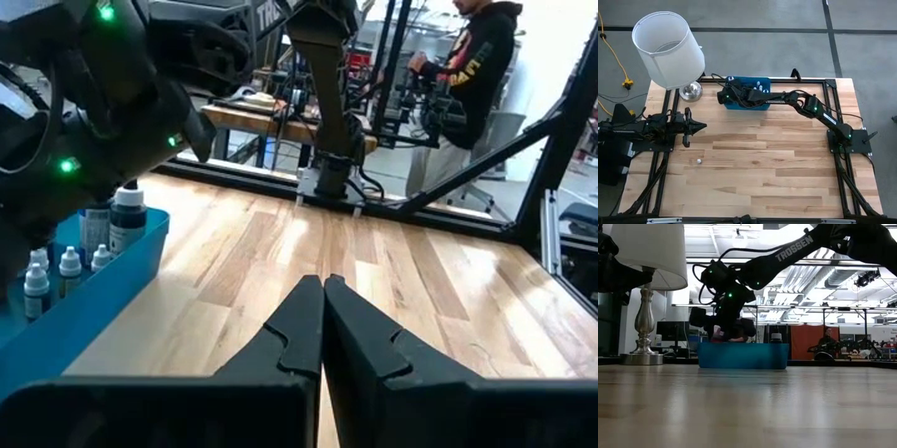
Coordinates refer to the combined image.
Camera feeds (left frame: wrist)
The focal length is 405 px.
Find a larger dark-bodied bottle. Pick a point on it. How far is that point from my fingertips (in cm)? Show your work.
Where the fingertips would meet: pixel (326, 298), depth: about 11.0 cm
Larger dark-bodied bottle: pixel (127, 214), depth: about 41.2 cm
Ahead = object depth - fingertip depth = 41.2 - 11.0 = 30.2 cm
Right of the fingertips: about -17.6 cm
Down from the fingertips: about -3.2 cm
Total distance = sqrt(ahead^2 + right^2 + down^2) = sqrt(30.2^2 + (-17.6)^2 + (-3.2)^2) = 35.1 cm
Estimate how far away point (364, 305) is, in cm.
8.4
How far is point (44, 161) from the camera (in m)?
0.228
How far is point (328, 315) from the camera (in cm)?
8.5
